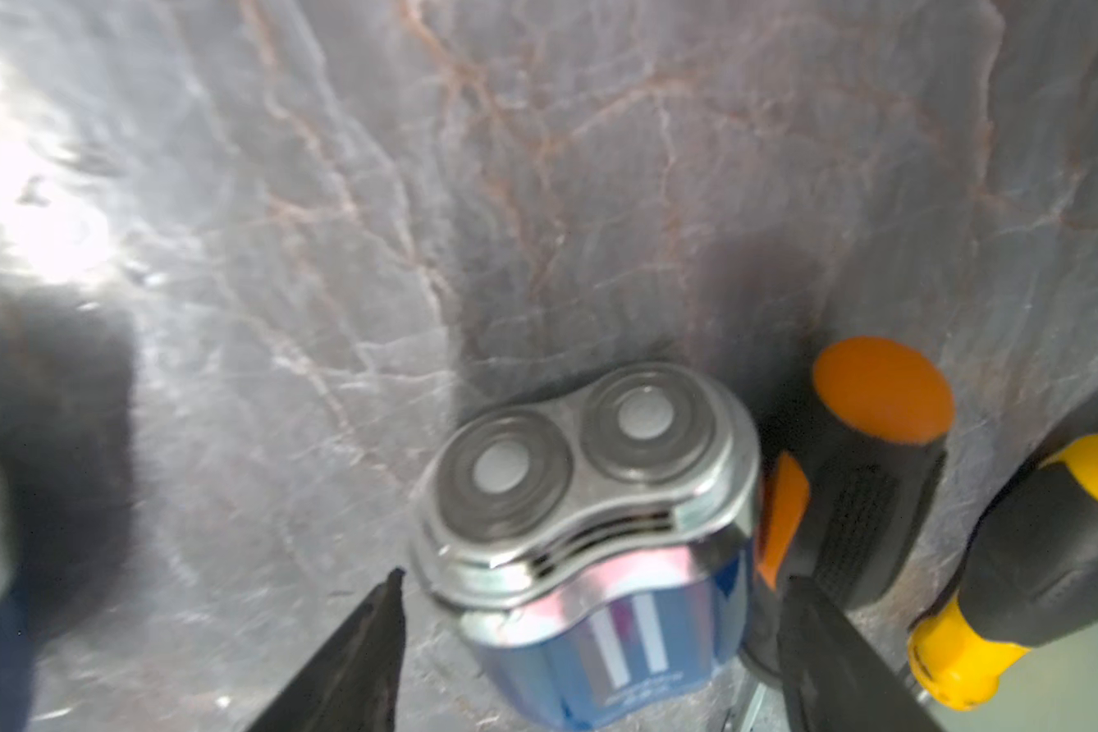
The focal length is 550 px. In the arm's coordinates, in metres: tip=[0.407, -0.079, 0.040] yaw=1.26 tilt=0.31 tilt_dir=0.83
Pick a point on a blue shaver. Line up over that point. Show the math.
Blue shaver: pixel (610, 638)
Going straight down, the gripper lands at: (587, 617)
Gap right in the picture ≈ 0.001 m
Gap up in the picture ≈ 0.008 m (measured in the arm's xy plane; from this camera angle, the point appears below the landing spot)
Picture right, in the arm's axes = (cos(yaw), sin(yaw)) = (cos(1.26), sin(1.26)) = (0.306, 0.952)
Picture up, in the arm's axes = (-sin(yaw), cos(yaw)) = (-0.952, 0.306)
Move = gap right · picture right + gap up · picture up = 0.001 · (0.306, 0.952) + 0.008 · (-0.952, 0.306) = (-0.007, 0.003) m
Target = tip + move = (0.407, -0.079) + (-0.007, 0.003) = (0.400, -0.076) m
Length of the move = √((-0.007)² + 0.003²) = 0.008 m
Already lined up (within 0.02 m)? 0.008 < 0.02, so yes
